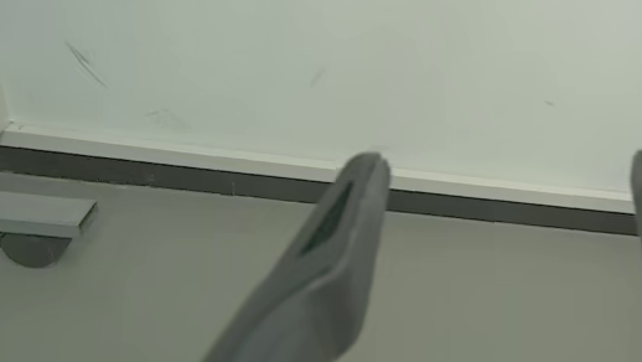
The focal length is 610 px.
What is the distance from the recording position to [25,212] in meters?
0.74

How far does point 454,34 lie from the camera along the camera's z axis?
2.197 feet

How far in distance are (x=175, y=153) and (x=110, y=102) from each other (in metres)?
0.10

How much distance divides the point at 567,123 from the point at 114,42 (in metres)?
0.54

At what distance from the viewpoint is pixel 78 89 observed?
32.28 inches

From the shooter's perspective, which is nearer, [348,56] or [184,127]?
[348,56]

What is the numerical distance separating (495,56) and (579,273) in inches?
12.20

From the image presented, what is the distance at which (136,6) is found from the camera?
0.73 meters

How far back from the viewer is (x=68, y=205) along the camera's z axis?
2.447 feet

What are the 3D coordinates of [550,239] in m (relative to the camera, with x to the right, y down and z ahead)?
(0.311, 0.085, 0.799)

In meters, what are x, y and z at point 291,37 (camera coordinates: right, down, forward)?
(-0.032, -0.165, 0.717)

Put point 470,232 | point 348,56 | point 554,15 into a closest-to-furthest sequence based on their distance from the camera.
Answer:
point 554,15, point 348,56, point 470,232

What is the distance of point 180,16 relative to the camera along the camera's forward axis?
72.9 cm

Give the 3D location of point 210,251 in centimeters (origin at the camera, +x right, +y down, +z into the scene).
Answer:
(-12.5, 8.2, 79.8)

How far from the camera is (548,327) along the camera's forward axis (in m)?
0.69

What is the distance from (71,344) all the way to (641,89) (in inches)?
26.62

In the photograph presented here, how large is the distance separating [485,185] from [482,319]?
0.18 metres

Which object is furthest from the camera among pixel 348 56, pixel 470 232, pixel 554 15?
pixel 470 232

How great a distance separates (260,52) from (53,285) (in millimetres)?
335

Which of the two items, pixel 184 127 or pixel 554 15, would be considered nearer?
pixel 554 15

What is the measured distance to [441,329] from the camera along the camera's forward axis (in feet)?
2.28

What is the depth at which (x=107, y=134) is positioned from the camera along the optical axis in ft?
2.80
